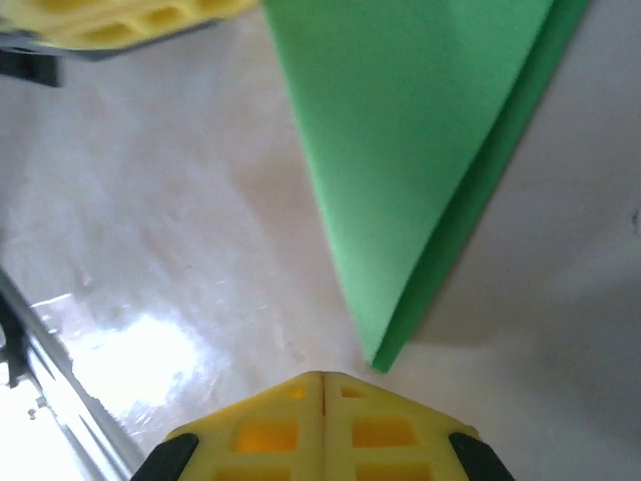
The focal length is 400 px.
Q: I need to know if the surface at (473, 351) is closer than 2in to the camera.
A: Nope.
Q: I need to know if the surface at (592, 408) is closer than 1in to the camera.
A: Nope.
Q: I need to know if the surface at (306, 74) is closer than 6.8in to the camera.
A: Yep.
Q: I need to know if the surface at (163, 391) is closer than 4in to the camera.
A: Nope.
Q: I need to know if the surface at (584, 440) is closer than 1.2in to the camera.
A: Nope.
